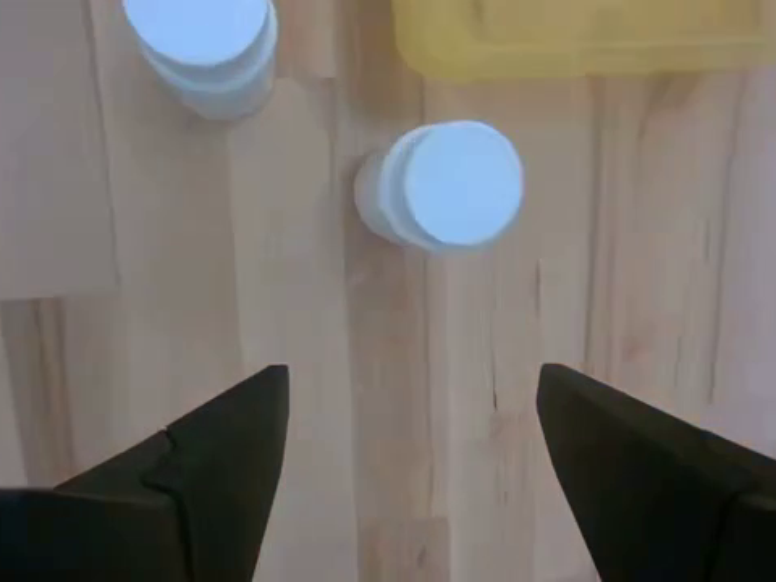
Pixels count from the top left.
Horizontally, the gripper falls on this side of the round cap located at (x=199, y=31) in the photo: right
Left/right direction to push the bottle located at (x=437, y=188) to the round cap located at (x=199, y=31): left.
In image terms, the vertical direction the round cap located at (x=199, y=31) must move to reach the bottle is down.
